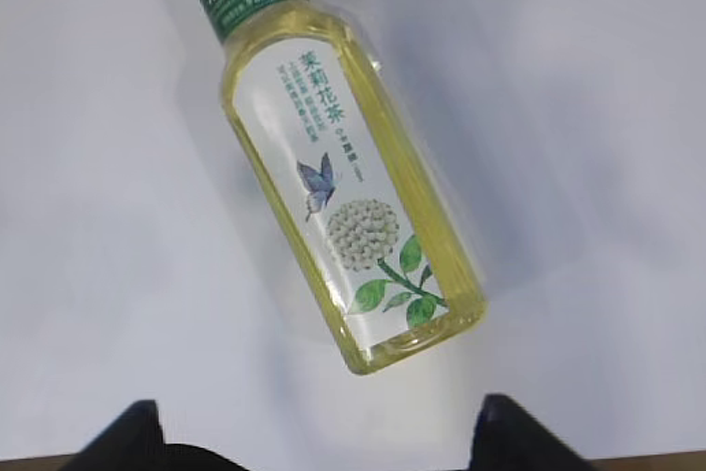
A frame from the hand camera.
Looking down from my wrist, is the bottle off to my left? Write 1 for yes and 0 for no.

0

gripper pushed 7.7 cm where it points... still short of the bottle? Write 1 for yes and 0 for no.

1

